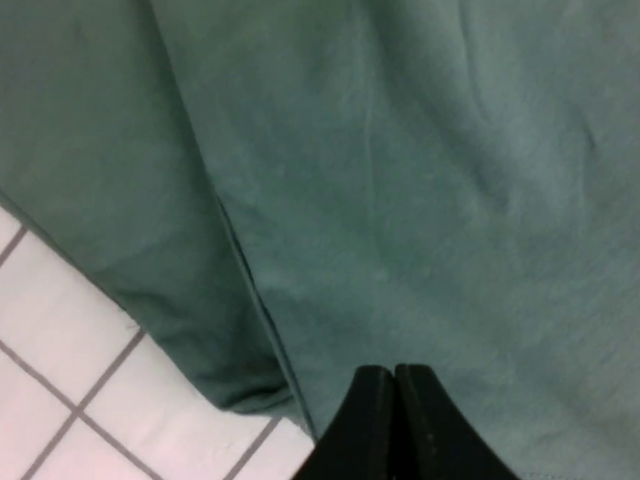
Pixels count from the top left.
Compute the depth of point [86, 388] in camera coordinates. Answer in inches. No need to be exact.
Measured from the camera, point [86, 388] is 7 in away.
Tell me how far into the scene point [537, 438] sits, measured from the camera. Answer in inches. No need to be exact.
Point [537, 438] has a depth from the camera of 7 in.
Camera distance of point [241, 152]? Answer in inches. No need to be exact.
From the lens, point [241, 152] is about 7 in away.
